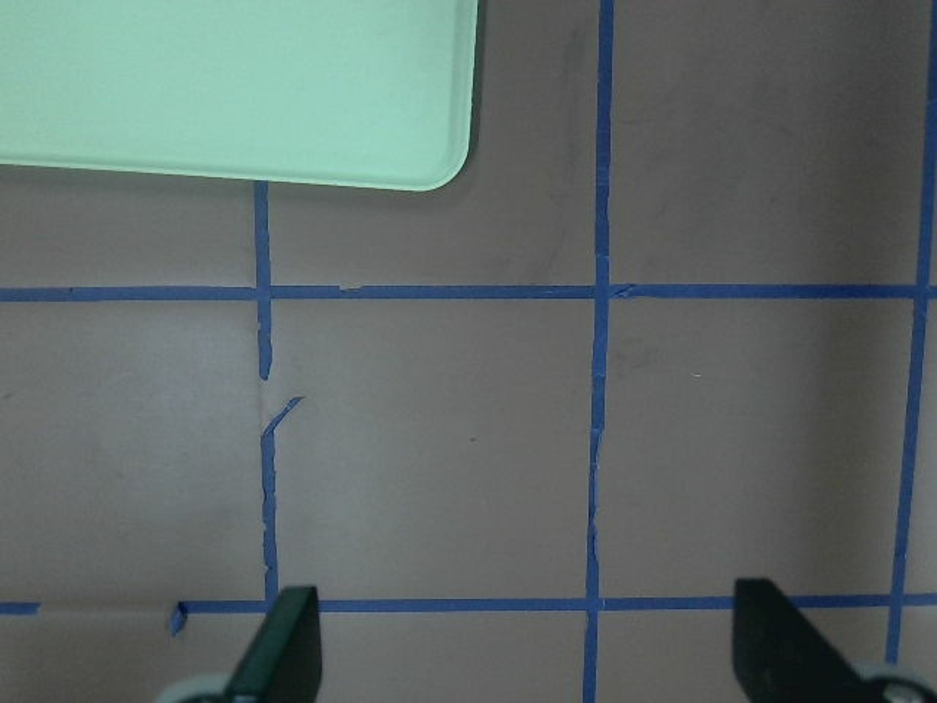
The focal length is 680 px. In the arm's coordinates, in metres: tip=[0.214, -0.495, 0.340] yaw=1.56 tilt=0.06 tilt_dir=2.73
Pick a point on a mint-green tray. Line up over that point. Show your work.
Mint-green tray: at (308, 91)
Going straight down, the gripper lands at: (481, 412)
Gap right in the picture ≈ -0.112 m
Gap up in the picture ≈ 0.224 m
Picture right, in the arm's axes = (cos(yaw), sin(yaw)) = (cos(1.56), sin(1.56)) = (0.011, 1.000)
Picture up, in the arm's axes = (-sin(yaw), cos(yaw)) = (-1.000, 0.011)
Move = gap right × picture right + gap up × picture up = -0.112 × (0.011, 1.000) + 0.224 × (-1.000, 0.011) = (-0.225, -0.110) m
New position = tip + move = (0.214, -0.495) + (-0.225, -0.110) = (-0.011, -0.605) m
Length of the move = √((-0.225)² + (-0.110)²) = 0.250 m
Lined up before the move (within 0.02 m)? 0.250 ≥ 0.02, so no
